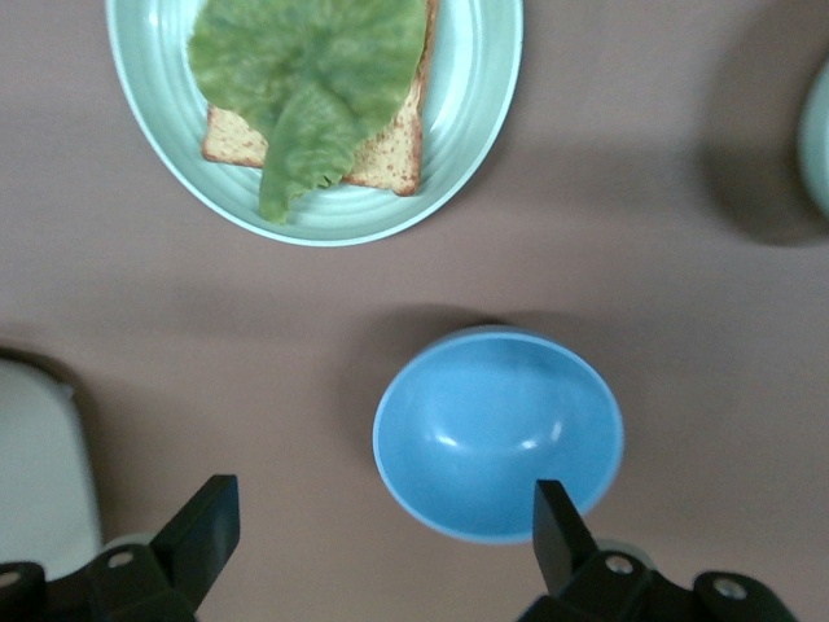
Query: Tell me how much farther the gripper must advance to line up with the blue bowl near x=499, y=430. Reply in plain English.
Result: The along-axis distance from the fingertips to the blue bowl near x=499, y=430 works out to 0.160 m.
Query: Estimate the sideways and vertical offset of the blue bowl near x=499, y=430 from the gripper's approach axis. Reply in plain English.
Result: The in-plane displacement from the gripper axis to the blue bowl near x=499, y=430 amounts to 0.062 m to the right and 0.026 m down.
